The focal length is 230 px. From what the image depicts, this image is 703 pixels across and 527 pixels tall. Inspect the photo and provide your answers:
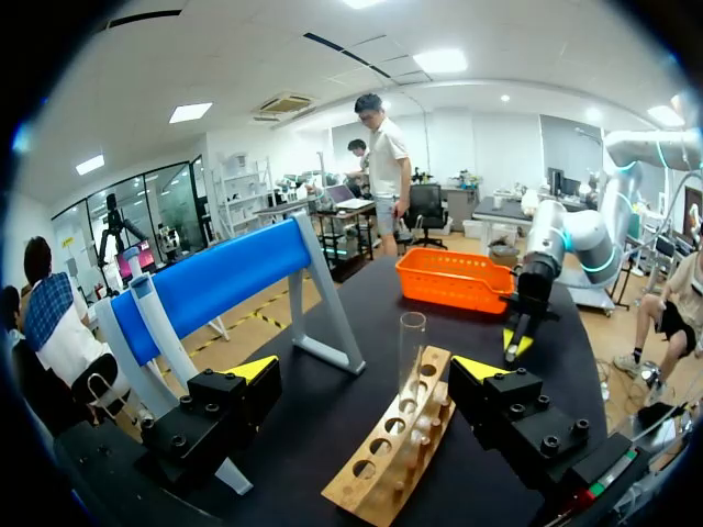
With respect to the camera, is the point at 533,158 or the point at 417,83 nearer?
the point at 417,83

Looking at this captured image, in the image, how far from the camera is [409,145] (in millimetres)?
4758

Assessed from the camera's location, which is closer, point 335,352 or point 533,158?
point 335,352

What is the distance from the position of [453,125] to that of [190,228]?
642.6 centimetres

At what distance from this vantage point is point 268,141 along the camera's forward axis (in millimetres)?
4428

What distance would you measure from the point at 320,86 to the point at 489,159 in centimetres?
360.6

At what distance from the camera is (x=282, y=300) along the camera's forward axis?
2.200 metres

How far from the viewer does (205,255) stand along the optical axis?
20.9 centimetres

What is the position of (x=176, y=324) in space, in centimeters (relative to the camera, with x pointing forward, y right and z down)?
(17.4, -18.5, 5.0)

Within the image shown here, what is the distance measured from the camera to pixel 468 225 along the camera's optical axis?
328.2 cm

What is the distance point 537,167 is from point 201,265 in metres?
5.563

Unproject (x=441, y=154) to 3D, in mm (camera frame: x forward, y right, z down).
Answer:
(4380, 1709, -2608)

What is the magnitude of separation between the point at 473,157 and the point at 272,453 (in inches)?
207.54

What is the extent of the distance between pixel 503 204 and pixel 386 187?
1.205 m

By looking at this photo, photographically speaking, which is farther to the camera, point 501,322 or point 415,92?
point 415,92

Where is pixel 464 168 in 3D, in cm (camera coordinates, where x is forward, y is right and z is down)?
(424.0, 215.4, -224.1)

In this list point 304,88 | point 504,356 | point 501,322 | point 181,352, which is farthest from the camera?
point 304,88

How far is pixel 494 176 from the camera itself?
4.059 meters

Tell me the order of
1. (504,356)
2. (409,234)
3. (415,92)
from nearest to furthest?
(504,356) → (409,234) → (415,92)

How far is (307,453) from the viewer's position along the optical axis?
245mm

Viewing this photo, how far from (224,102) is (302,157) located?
3.125 m

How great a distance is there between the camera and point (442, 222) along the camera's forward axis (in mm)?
2777

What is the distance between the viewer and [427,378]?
0.261 meters
